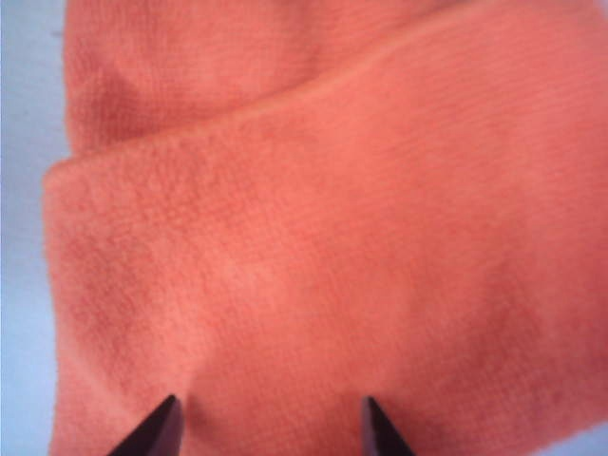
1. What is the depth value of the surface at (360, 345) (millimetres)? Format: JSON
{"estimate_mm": 106}
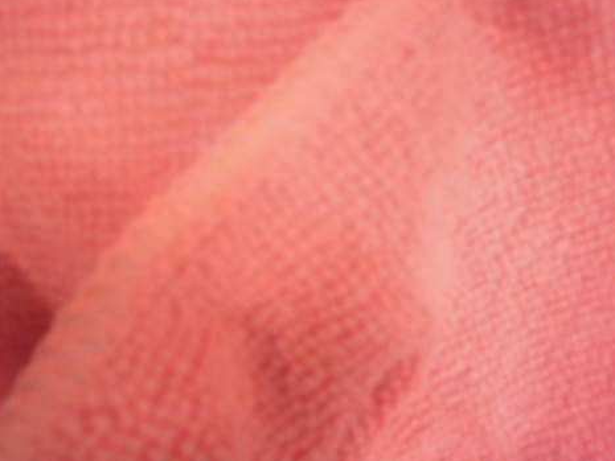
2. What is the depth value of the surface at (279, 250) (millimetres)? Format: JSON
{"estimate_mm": 71}
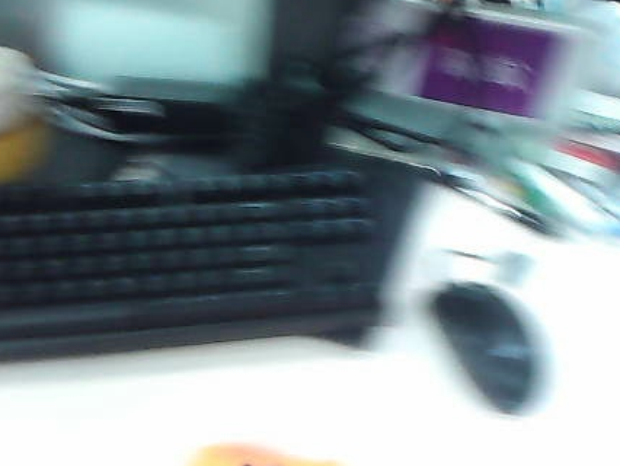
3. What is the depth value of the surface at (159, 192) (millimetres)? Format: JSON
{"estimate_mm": 497}
